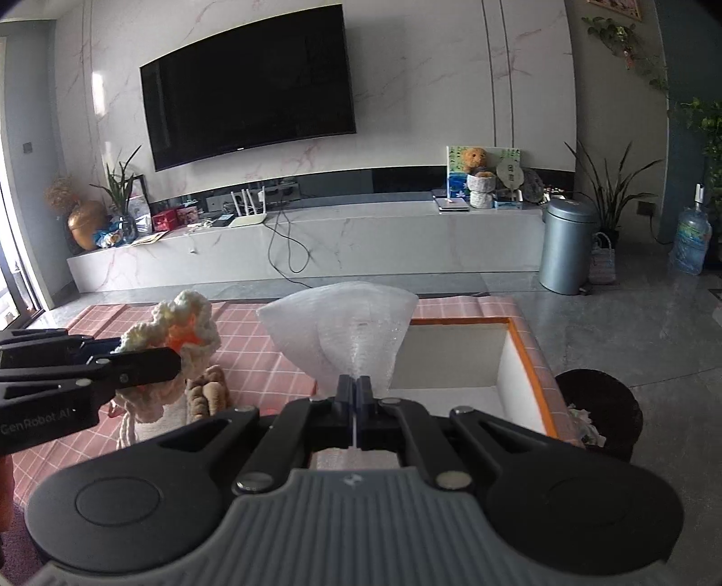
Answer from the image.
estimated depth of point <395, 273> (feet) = 5
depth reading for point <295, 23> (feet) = 4
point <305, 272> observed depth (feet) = 6
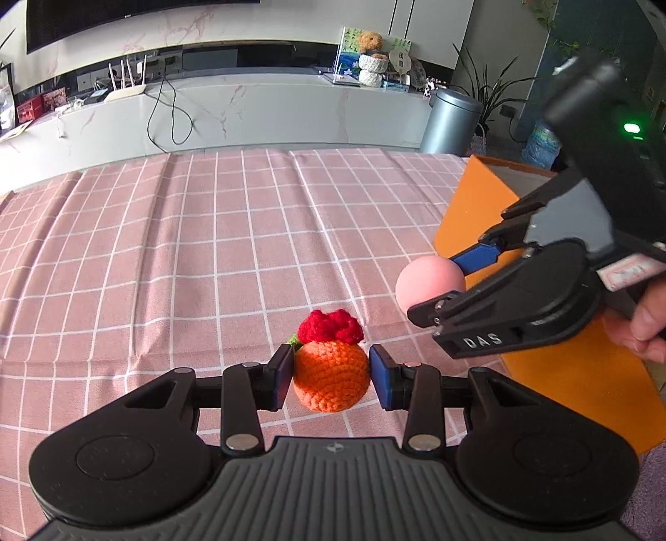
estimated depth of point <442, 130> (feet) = 4
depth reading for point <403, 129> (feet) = 5
